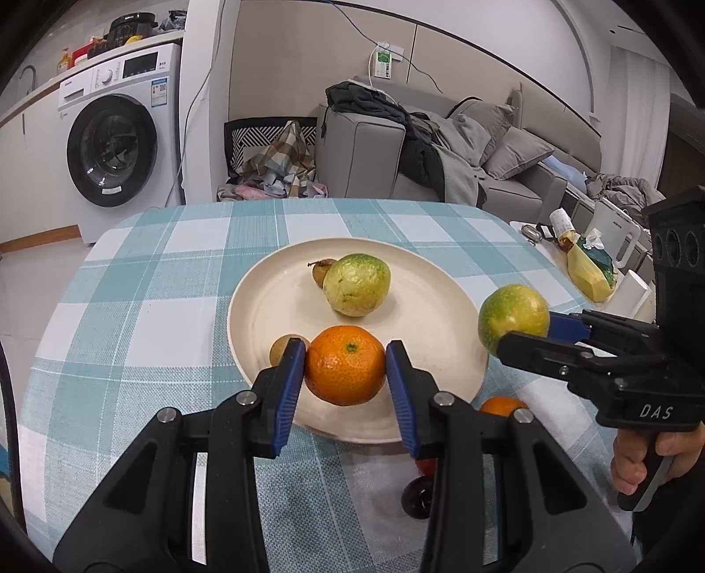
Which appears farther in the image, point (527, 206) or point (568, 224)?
point (527, 206)

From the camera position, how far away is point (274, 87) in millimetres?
1128

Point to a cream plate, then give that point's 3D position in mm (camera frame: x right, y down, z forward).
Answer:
(423, 282), at (69, -3, 257)

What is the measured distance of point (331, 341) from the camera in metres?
0.118

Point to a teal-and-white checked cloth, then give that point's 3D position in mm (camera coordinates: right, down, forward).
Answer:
(145,282), at (-203, -2, 210)

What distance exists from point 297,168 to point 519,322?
1.415 m

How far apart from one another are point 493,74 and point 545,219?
1.076 meters

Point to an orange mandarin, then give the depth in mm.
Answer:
(346, 371), 111 mm

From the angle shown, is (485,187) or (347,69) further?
(347,69)

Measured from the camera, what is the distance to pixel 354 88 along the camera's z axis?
0.797 m

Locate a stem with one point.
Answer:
[315,263]

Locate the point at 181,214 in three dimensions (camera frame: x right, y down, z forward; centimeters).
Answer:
(-23.7, -9.8, 31.2)

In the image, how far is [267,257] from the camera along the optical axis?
22.2 cm

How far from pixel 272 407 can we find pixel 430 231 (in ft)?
1.133

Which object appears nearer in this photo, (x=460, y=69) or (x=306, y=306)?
(x=306, y=306)

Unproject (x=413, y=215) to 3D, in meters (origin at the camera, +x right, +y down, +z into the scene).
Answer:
(0.094, -0.109, 0.402)

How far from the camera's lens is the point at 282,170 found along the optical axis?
1271 millimetres

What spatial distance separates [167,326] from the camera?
0.182m

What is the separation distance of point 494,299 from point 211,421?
0.148 metres

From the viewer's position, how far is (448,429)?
66 millimetres

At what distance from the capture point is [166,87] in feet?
1.930
